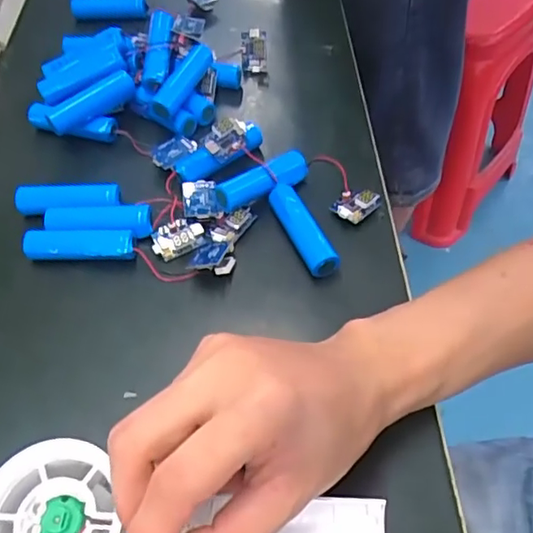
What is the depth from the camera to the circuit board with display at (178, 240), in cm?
35.7
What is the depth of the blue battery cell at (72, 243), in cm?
35.2
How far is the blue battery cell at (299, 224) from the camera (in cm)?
34.7
